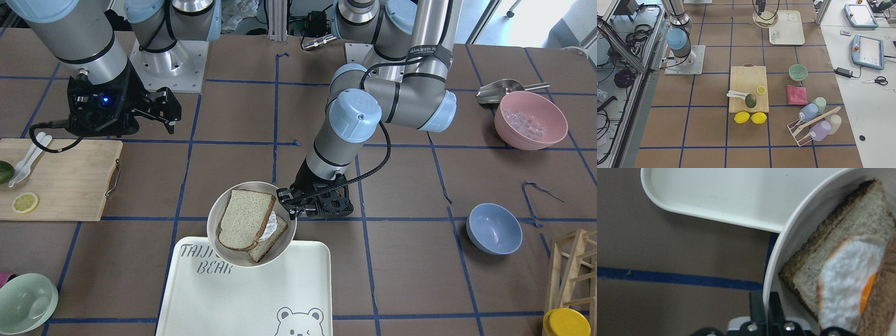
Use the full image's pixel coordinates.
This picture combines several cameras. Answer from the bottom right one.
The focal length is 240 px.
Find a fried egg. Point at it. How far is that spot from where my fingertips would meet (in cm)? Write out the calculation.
Where the fingertips would meet: pixel (763, 308), depth ~ 16.0 cm
Fried egg: pixel (851, 288), depth ~ 15.1 cm
Forward = object depth - fingertip depth = 15.1 - 16.0 = -0.9 cm
Right of the fingertips ~ 5.5 cm
Down from the fingertips ~ -1.6 cm
Straight-line distance = sqrt(forward**2 + right**2 + down**2) = sqrt((-0.9)**2 + 5.5**2 + (-1.6)**2) = 5.8 cm
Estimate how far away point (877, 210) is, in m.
0.161
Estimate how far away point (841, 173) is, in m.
0.161
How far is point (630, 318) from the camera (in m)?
0.226
